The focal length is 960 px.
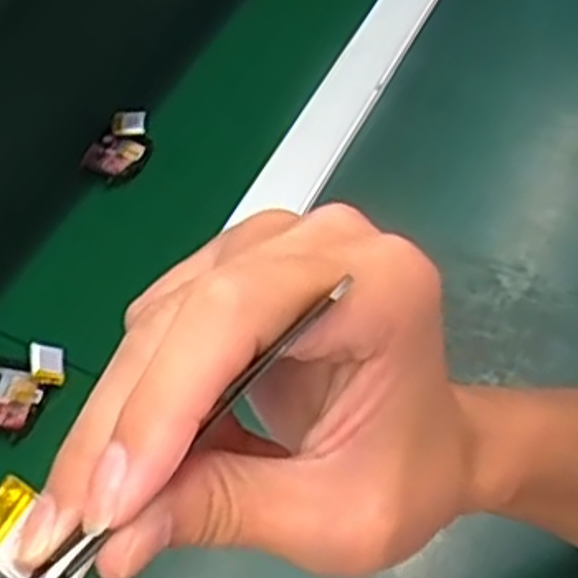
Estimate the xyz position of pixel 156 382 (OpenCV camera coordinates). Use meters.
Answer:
(-0.027, 0.019, 0.194)

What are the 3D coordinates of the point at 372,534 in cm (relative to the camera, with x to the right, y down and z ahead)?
(1.8, 5.5, 22.0)

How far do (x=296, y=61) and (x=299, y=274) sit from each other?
75.9cm

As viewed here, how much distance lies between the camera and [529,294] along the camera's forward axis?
1.888 ft

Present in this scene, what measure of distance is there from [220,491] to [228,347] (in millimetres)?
40

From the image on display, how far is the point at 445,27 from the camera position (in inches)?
27.67

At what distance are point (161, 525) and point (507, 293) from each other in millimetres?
405

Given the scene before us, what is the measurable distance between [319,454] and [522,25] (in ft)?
1.832

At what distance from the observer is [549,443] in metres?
0.311

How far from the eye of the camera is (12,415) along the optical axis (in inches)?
19.99

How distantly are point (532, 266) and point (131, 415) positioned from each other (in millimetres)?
429

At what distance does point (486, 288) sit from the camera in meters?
0.580

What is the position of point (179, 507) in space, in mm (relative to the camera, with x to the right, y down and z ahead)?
(-24, 47, 210)

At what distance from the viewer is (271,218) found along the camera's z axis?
255 millimetres

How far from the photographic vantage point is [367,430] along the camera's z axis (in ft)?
0.756

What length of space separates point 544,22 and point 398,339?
0.559 meters

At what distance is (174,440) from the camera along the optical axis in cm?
19.2

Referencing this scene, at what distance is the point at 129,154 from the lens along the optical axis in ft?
2.033
